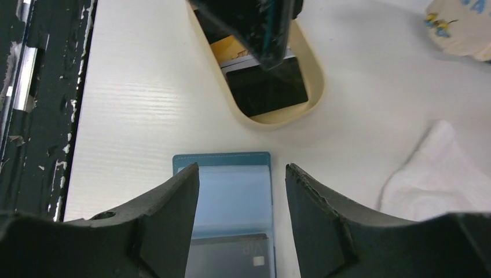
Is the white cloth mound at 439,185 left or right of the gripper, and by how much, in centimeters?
22 centimeters to the right or so.

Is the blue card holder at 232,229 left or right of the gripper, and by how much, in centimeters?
1 centimeter to the left or so.

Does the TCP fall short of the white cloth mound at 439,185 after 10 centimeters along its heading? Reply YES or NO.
NO

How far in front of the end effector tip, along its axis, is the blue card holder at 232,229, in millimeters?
Still 9 millimeters.

